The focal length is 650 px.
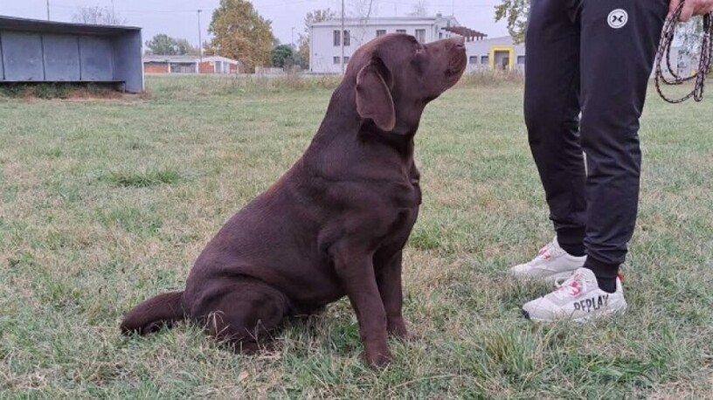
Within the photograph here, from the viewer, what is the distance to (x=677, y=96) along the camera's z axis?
16.1 m

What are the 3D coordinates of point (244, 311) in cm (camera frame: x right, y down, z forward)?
(-38, 38, 218)

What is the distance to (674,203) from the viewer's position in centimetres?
425

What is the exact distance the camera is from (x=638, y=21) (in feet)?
7.23

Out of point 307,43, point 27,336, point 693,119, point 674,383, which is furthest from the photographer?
point 307,43

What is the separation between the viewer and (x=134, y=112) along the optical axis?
38.2 feet

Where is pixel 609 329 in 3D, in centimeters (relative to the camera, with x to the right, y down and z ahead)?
(90, 46, 231)

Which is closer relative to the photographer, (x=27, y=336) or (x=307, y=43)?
(x=27, y=336)

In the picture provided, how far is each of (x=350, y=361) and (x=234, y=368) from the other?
38cm

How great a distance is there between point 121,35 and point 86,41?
2.65ft

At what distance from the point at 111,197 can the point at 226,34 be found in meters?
49.8

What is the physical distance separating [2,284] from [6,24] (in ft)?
41.4

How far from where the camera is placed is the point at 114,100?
14094 mm

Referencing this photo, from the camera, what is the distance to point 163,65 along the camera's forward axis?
228 feet

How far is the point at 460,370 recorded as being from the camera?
2016 millimetres

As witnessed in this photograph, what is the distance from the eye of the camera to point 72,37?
14.9 m

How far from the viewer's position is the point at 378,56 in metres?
2.19

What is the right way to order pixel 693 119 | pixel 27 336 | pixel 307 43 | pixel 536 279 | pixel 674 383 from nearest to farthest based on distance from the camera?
pixel 674 383 < pixel 27 336 < pixel 536 279 < pixel 693 119 < pixel 307 43

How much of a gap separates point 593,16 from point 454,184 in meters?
2.79

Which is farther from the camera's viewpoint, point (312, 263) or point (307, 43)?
point (307, 43)

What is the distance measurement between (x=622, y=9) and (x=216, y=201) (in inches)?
118

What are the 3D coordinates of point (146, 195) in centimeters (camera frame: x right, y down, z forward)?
(-152, -3, 466)
